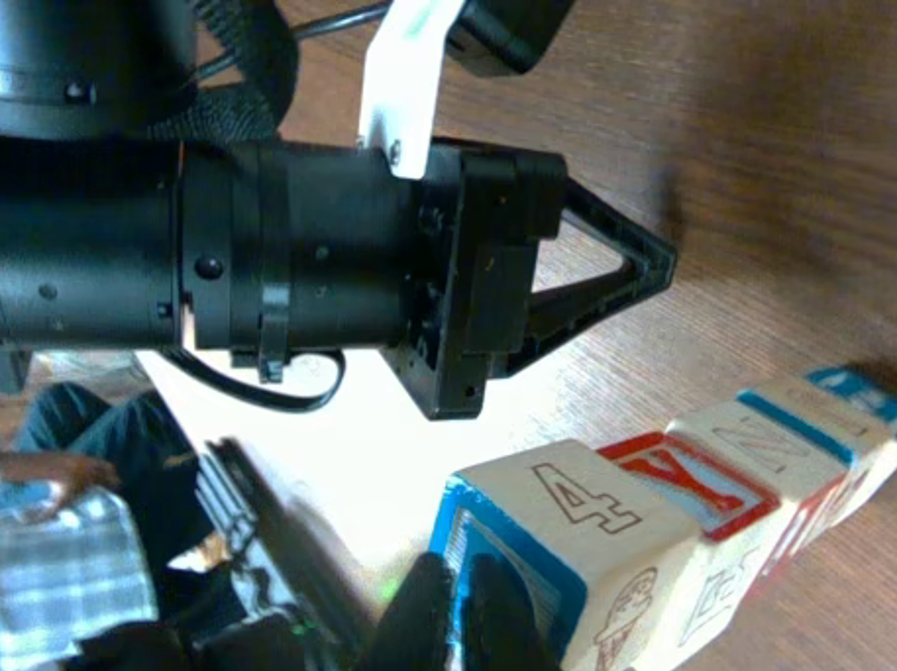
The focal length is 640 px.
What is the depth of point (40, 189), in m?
0.135
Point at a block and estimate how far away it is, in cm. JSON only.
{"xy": [542, 509], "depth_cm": 9.5}
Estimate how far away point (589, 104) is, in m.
0.248
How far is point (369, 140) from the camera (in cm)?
17.9
